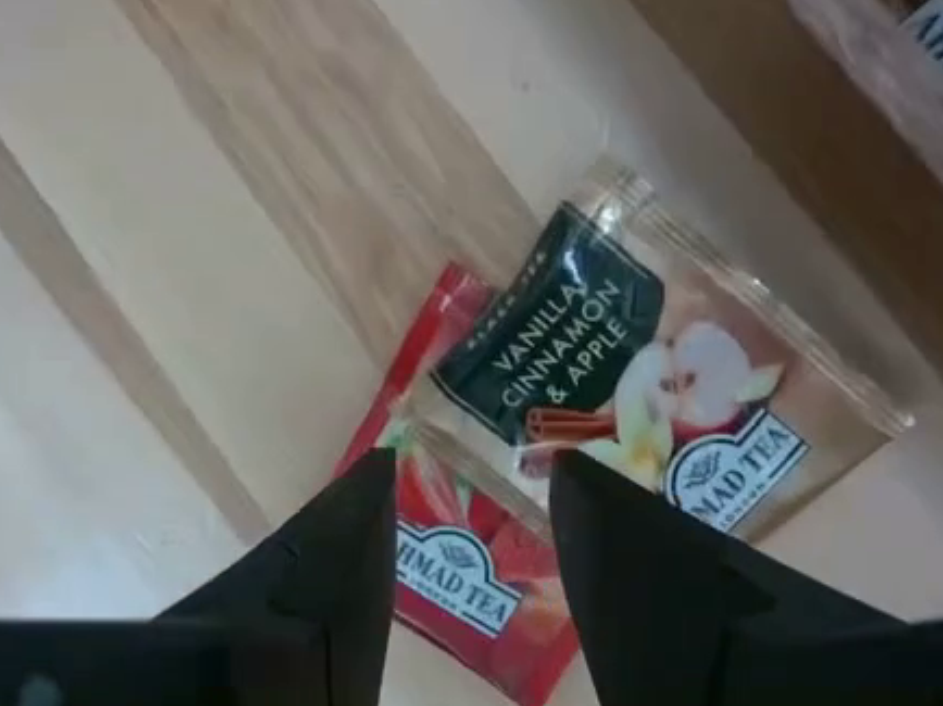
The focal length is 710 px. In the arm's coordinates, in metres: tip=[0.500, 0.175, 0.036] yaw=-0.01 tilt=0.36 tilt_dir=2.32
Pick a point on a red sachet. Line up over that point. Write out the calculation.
Red sachet: pixel (479, 594)
Where the gripper would land: (502, 424)
Offset right in the picture ≈ -0.005 m
Offset up in the picture ≈ -0.038 m
Picture right, in the arm's axes = (cos(yaw), sin(yaw)) = (cos(-0.01), sin(-0.01)) = (1.000, -0.010)
Picture up, in the arm's axes = (-sin(yaw), cos(yaw)) = (0.010, 1.000)
Move = offset right * picture right + offset up * picture up = -0.005 * (1.000, -0.010) + (-0.038) * (0.010, 1.000) = (-0.005, -0.038) m
Goal = tip + move = (0.500, 0.175) + (-0.005, -0.038) = (0.495, 0.137) m
Length of the move = sqrt((-0.005)^2 + (-0.038)^2) = 0.038 m
Lined up already (within 0.02 m)? 0.038 >= 0.02, so no
